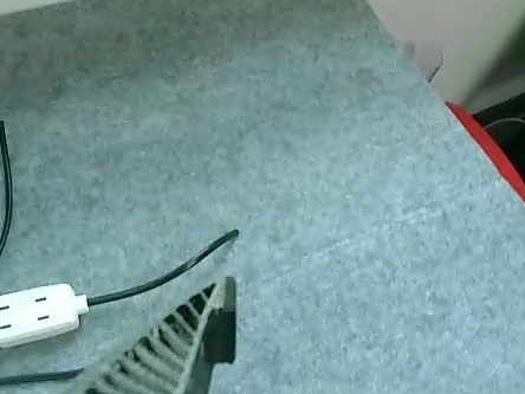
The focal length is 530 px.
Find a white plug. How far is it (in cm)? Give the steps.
Pixel: (43, 312)
Endpoints: (32, 289), (42, 338)
Apparent span = sqrt((42 - 32)^2 + (338 - 289)^2) = 50 px
True span: about 3.1 cm
Depth = focal length * true span / apparent span = 530 * 3.1 / 50 = 32.9 cm
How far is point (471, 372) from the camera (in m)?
0.402
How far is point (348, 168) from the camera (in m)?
0.466
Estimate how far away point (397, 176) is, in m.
0.474
